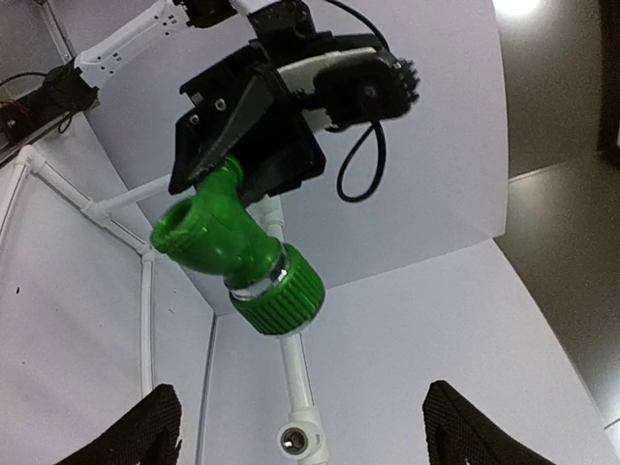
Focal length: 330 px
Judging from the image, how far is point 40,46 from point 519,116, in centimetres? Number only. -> 156
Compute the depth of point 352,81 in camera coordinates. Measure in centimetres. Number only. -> 16
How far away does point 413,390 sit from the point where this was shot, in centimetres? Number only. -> 68
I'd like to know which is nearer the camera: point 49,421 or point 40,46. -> point 49,421
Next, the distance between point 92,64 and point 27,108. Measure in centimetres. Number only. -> 17
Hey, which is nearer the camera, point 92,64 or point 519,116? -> point 92,64
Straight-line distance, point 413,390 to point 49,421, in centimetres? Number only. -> 72
